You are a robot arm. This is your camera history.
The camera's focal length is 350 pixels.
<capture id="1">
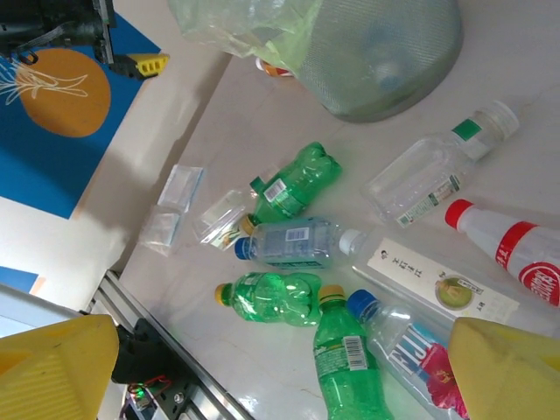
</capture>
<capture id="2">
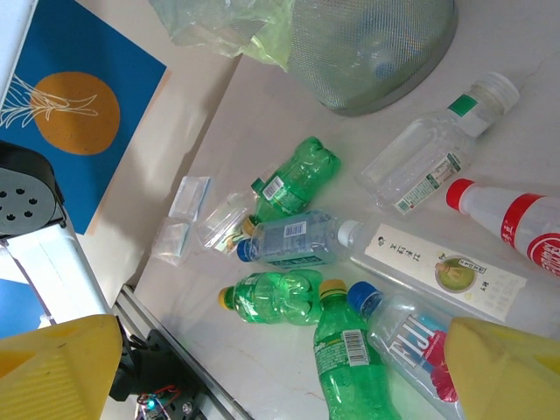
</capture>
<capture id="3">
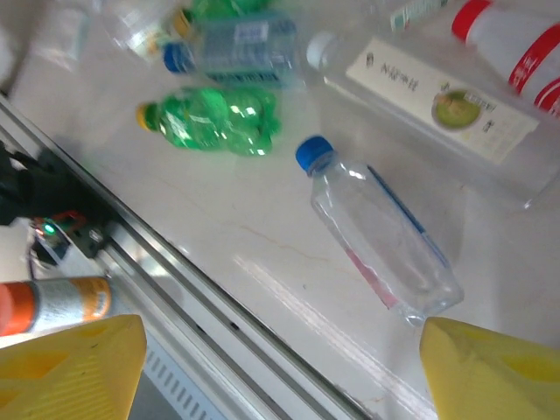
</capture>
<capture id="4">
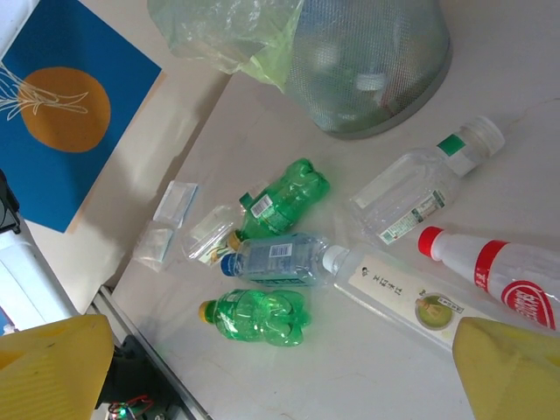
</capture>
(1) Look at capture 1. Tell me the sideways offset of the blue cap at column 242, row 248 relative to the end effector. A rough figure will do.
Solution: Left 54 mm
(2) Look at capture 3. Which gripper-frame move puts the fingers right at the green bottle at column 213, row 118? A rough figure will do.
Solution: Left 62 mm, up 7 mm, forward 245 mm
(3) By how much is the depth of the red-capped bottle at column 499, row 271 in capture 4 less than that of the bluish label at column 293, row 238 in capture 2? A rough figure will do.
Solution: 130 mm
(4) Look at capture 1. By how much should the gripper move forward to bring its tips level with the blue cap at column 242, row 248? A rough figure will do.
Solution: About 333 mm
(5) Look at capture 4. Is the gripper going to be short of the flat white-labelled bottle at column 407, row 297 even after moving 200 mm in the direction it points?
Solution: No
